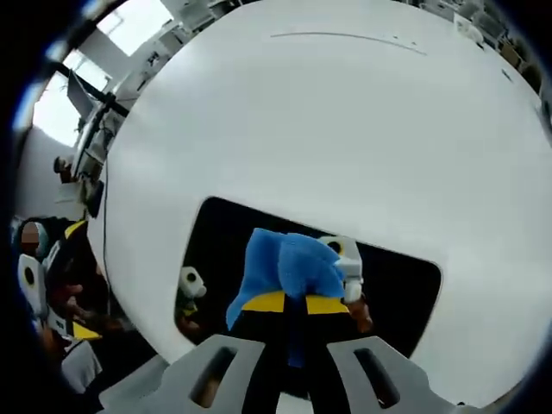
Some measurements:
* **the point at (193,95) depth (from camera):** 9.3 inches.
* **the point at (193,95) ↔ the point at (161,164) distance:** 5.3 inches.
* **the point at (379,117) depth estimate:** 5.9 inches.
